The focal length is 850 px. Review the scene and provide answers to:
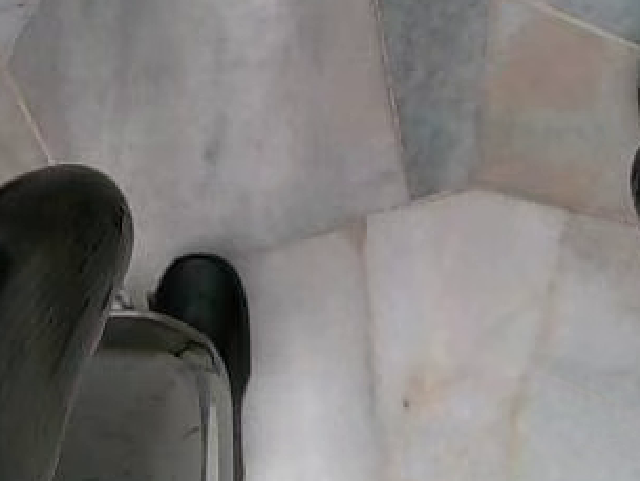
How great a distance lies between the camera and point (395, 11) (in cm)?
62.6

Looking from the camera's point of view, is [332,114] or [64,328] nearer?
[64,328]

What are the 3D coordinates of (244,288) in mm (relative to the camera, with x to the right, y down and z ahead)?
(-58, 36, 633)

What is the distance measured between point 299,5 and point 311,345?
0.838 feet

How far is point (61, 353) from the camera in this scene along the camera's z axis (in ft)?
0.262

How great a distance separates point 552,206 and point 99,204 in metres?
0.578

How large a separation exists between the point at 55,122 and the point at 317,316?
24.6 cm

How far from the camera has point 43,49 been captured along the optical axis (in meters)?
0.617

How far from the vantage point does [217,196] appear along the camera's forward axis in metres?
0.629

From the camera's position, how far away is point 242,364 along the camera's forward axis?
61.7 cm

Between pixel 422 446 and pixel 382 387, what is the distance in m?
0.053

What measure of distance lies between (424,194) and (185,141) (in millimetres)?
184

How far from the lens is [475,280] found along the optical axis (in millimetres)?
638

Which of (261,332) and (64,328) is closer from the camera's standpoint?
(64,328)

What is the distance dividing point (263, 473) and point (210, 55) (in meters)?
0.317

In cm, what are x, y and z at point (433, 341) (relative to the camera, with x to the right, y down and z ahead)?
(8.3, 7.5, 63.9)

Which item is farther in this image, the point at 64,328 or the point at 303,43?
the point at 303,43

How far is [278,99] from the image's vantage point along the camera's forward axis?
626 millimetres

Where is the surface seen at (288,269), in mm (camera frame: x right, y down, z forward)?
(-25, 22, 633)

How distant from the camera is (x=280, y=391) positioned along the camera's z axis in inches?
25.07

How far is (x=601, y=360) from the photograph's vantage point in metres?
0.644
